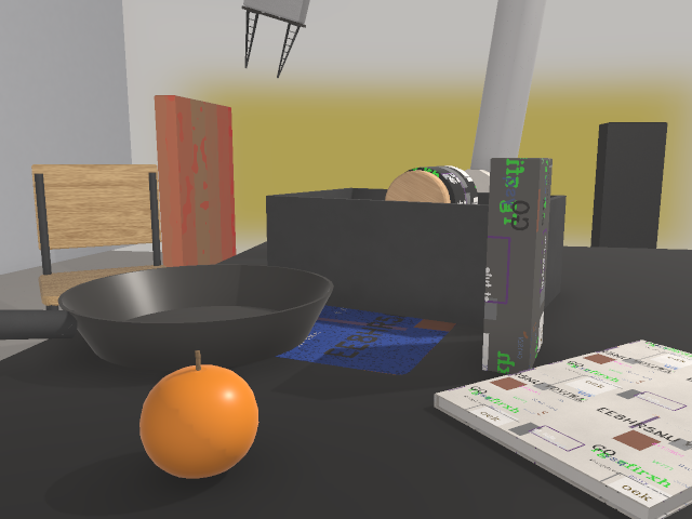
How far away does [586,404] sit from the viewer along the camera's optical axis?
1.247 ft

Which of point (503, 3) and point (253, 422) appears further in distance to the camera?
point (503, 3)

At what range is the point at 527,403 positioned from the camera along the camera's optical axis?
383 millimetres

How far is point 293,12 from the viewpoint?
46.36 inches

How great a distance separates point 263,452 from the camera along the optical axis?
34.4 centimetres

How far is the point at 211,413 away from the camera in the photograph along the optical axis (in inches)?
11.69

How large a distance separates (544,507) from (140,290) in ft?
1.546

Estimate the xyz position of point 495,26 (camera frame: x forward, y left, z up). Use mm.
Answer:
(860, -216, 336)

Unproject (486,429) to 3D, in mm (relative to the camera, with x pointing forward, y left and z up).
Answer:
(363, -85, -104)

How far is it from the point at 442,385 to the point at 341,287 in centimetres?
24.3

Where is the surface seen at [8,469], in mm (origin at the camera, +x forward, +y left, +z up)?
(329, 180, -112)

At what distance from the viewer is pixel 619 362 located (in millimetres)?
457

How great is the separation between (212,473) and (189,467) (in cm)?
1.3

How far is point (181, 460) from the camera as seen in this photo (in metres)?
0.296

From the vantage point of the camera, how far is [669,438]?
1.094 feet

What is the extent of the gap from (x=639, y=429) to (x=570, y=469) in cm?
6.6

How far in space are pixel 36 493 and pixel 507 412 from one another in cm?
26.3

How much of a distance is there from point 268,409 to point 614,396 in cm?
23.0

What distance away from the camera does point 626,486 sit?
28.6 cm
